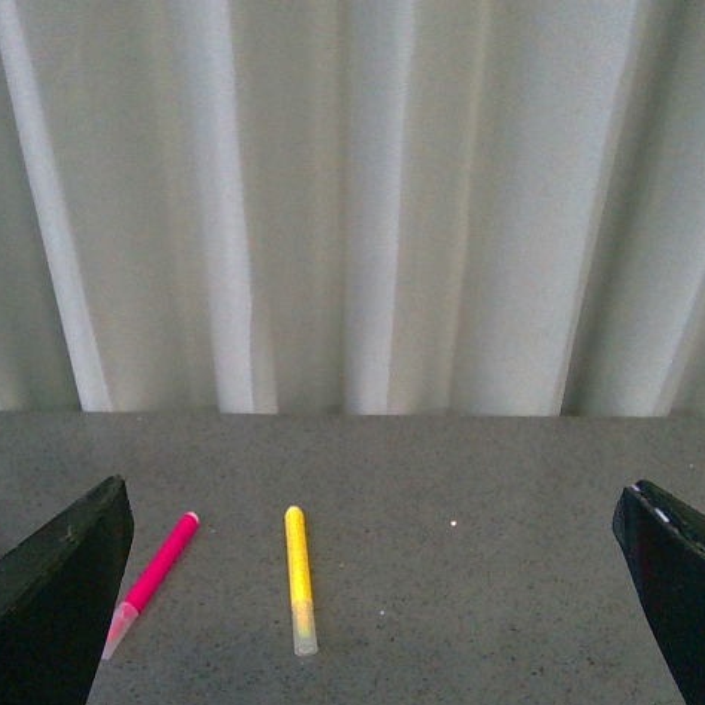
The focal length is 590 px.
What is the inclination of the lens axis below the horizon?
about 27 deg
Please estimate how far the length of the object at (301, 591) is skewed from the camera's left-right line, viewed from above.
about 81 deg
